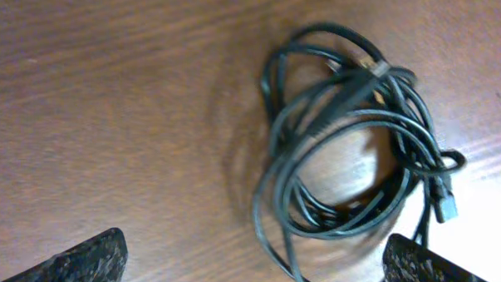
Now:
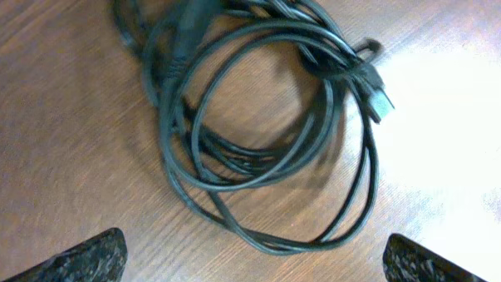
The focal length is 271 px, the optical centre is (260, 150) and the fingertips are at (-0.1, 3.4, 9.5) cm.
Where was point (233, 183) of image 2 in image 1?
[302, 229]
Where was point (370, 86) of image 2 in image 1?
[445, 190]
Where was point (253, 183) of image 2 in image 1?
[320, 235]
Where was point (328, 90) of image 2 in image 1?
[405, 178]
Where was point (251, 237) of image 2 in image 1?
out of view
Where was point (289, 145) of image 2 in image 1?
[354, 211]
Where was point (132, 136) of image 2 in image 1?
[230, 157]
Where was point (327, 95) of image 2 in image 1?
[403, 182]
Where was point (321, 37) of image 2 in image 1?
[421, 136]
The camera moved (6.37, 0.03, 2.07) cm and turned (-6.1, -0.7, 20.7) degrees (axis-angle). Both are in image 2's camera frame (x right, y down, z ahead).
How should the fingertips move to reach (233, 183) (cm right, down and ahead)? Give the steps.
In image 1: (302, 229)
Lens distortion: small
Without the rotation = (302, 229) rotated by (6.1, 0.7, -20.7) degrees = (324, 179)
Parallax in x = 324 - 233 = 91 px
Pixels from centre = 324 - 260 = 64 px
Depth = (focal length · move right - pixels from centre · move ahead) / parallax = (271 · 6.37 - 64 · 2.07) / 91 = (1726.27 - 132.48) / 91 = 1593.79 / 91 = 17.5 cm
Right of the camera = (x - centre x) · depth / focal length = (233 - 260) · 17.5 / 271 = -1.7 cm
Down from the camera = (y - centre y) · depth / focal length = (183 - 150) · 17.5 / 271 = 2.1 cm
From the fingertips = (right, down, depth) - fingertips = (-1.7, 2.1, 17.5) - (-0.1, 3.4, 9.5) = (-1.6, -1.3, 8.0) cm
Would closing now pinch that exact spot? no
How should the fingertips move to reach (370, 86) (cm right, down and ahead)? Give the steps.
In image 1: (445, 190)
Lens distortion: small
Without the rotation = (445, 190) rotated by (6.1, 0.7, -20.7) degrees = (447, 93)
Parallax in x = 447 - 370 = 77 px
Pixels from centre = 447 - 260 = 187 px
Depth = (focal length · move right - pixels from centre · move ahead) / parallax = (271 · 6.37 - 187 · 2.07) / 77 = (1726.27 - 387.09) / 77 = 1339.18 / 77 = 17.4 cm
Right of the camera = (x - centre x) · depth / focal length = (370 - 260) · 17.4 / 271 = 7.1 cm
Down from the camera = (y - centre y) · depth / focal length = (86 - 150) · 17.4 / 271 = -4.1 cm
From the fingertips = (right, down, depth) - fingertips = (7.1, -4.1, 17.4) - (-0.1, 3.4, 9.5) = (7.2, -7.5, 7.9) cm
Would closing now pinch that exact spot? no
